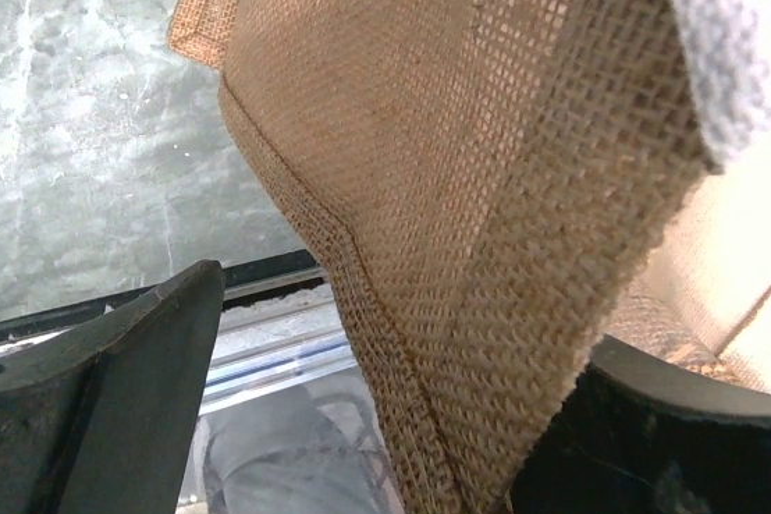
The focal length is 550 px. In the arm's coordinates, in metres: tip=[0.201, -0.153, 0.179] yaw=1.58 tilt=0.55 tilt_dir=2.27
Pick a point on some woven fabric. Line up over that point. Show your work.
Woven fabric: pixel (457, 98)
Going straight down, the gripper lands at: (218, 90)
Gap right in the picture ≈ 0.006 m
Gap up in the picture ≈ 0.060 m
Picture right, in the arm's axes = (cos(yaw), sin(yaw)) = (cos(1.58), sin(1.58)) = (-0.009, 1.000)
Picture up, in the arm's axes = (-sin(yaw), cos(yaw)) = (-1.000, -0.009)
Move = gap right · picture right + gap up · picture up = 0.006 · (-0.009, 1.000) + 0.060 · (-1.000, -0.009) = (-0.060, 0.005) m
New position = tip + move = (0.201, -0.153) + (-0.060, 0.005) = (0.141, -0.148) m
Length of the move = √((-0.060)² + 0.005²) = 0.060 m
Lined up before moving (within 0.02 m)? 0.060 ≥ 0.02, so no
